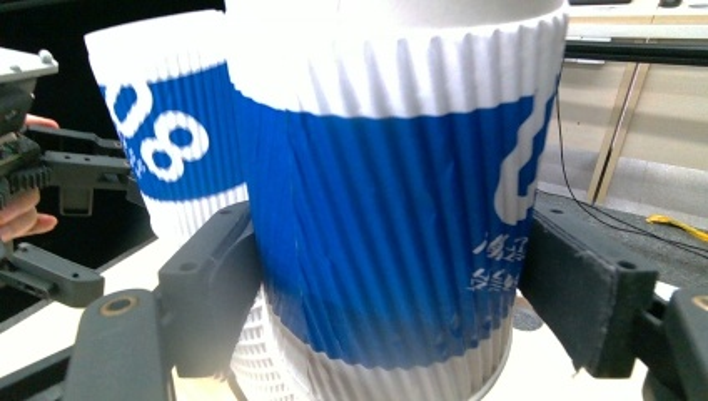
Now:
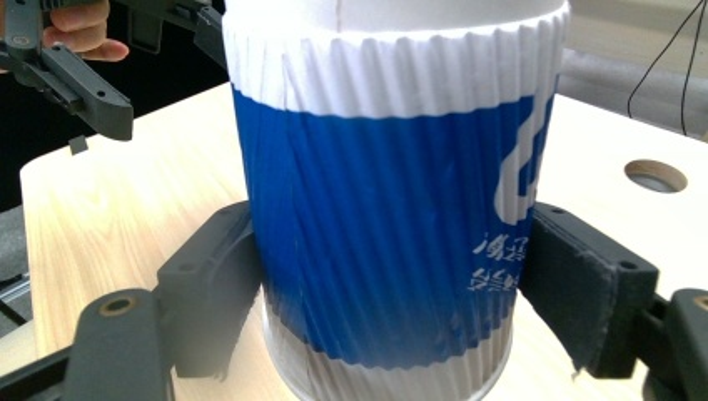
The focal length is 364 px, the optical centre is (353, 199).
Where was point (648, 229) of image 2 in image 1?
[520, 374]
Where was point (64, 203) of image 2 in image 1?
out of view
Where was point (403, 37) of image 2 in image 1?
moved
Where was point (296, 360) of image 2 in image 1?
moved
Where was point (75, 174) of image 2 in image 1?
out of view
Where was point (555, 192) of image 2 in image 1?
hidden
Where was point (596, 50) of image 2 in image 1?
hidden
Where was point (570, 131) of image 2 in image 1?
hidden
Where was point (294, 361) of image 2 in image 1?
moved
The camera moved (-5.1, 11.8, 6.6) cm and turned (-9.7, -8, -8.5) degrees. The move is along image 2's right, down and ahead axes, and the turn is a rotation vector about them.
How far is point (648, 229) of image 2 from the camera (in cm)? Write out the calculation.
In image 1: (520, 374)
Lens distortion: small
Without the rotation = (520, 374) rotated by (9.7, 8, 8.5) degrees = (547, 338)
Parallax in y = 338 - 229 = 109 px
Pixels from centre = 338 - 199 = 139 px
Depth = (focal length * move down - pixels from centre * move ahead) / parallax = (364 * 11.8 - 139 * 6.6) / 109 = (4295.2 - 917.4) / 109 = 3377.8 / 109 = 31.0 cm
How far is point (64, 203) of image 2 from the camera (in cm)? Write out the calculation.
In image 1: out of view, so can't triangulate
Depth: about 41.3 cm
